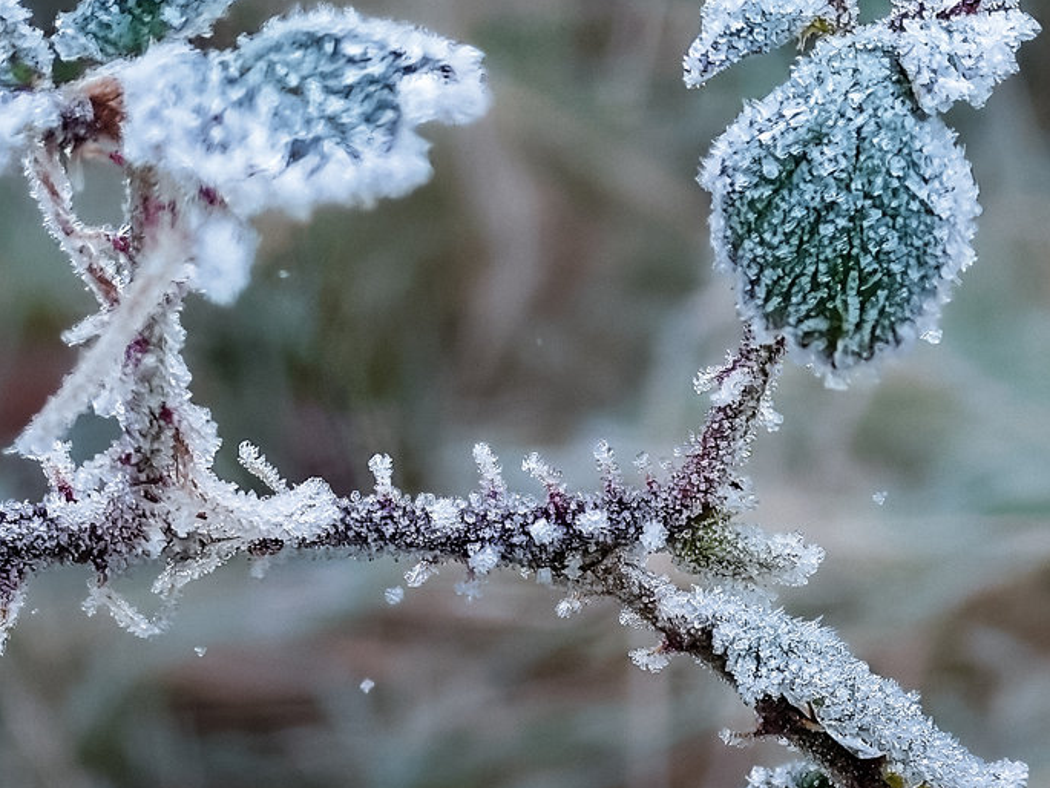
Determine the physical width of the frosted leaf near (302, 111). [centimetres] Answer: Looks like 1.7 centimetres.
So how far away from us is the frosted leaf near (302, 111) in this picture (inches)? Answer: I'd estimate 9.1 inches.
